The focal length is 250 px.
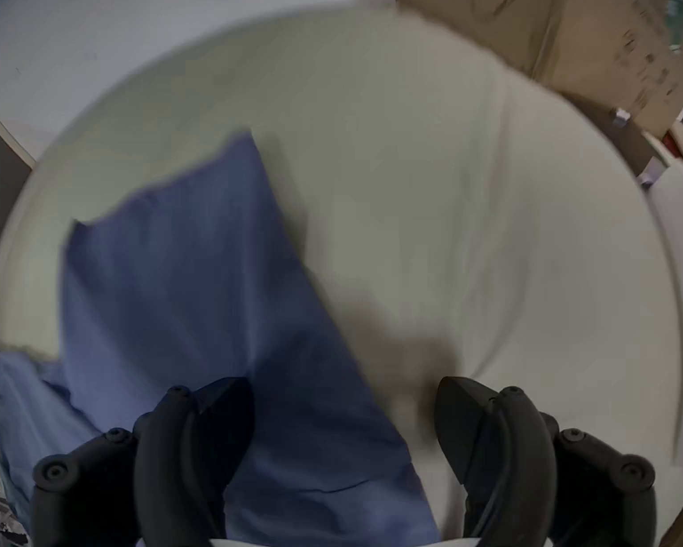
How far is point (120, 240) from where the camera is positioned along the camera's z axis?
98mm

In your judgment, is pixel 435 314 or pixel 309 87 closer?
pixel 435 314

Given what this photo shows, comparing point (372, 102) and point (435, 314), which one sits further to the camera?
point (372, 102)

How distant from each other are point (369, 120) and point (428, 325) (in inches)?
3.87

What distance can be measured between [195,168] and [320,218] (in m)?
0.076

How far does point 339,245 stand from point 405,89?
0.107 metres

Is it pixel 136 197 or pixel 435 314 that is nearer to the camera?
pixel 435 314

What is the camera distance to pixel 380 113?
11.1 centimetres

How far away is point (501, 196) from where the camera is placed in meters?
0.093

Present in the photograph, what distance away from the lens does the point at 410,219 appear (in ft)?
0.299

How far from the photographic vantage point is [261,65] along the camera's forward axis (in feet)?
0.459

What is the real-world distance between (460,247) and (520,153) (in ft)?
0.247

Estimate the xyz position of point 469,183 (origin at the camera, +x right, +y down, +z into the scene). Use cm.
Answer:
(5.5, -3.9, 9.5)

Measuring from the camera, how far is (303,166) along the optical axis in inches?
4.01

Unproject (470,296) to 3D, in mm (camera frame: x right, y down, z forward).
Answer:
(46, 8, 82)

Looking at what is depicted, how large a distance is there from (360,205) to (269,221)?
0.037 meters

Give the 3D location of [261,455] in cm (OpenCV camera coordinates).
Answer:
(-3.6, 8.2, 9.0)

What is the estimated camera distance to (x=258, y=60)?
0.144 meters

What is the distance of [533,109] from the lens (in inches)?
4.55

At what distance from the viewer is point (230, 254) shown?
3.91 inches

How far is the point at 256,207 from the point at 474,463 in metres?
0.130
